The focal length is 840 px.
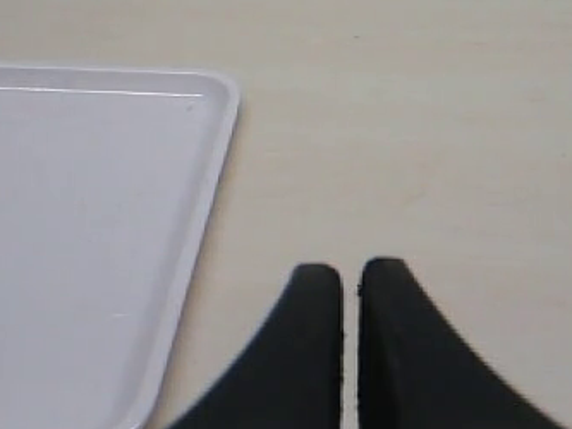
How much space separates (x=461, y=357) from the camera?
3.49 inches

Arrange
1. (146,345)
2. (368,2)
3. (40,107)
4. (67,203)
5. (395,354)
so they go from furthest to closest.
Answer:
1. (368,2)
2. (40,107)
3. (67,203)
4. (146,345)
5. (395,354)

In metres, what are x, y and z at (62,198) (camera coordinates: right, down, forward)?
(-0.109, -0.008, 0.422)

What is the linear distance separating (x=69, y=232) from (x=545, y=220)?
8.80 inches

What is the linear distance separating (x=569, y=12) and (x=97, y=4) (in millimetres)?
320

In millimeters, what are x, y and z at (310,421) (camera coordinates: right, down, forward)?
(2, 18, 76)

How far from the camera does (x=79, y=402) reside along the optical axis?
33.5 centimetres

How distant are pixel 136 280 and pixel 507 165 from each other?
0.193m

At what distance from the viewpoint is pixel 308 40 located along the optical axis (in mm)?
532

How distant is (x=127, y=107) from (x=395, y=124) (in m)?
0.152

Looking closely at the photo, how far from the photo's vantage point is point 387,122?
461mm

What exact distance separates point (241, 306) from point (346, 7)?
271 millimetres

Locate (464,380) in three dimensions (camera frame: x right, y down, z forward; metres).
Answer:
(0.017, 0.016, 0.084)

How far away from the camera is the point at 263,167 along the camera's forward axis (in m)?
0.435

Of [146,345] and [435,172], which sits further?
[435,172]

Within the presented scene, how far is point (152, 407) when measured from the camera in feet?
1.070

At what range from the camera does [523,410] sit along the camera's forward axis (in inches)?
3.08

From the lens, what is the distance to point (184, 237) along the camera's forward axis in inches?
15.62

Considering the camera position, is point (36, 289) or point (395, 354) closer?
point (395, 354)

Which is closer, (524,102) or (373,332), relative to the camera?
(373,332)

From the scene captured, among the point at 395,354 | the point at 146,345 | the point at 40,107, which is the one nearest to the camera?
the point at 395,354

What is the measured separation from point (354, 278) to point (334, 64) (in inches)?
16.12

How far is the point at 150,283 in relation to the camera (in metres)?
0.377
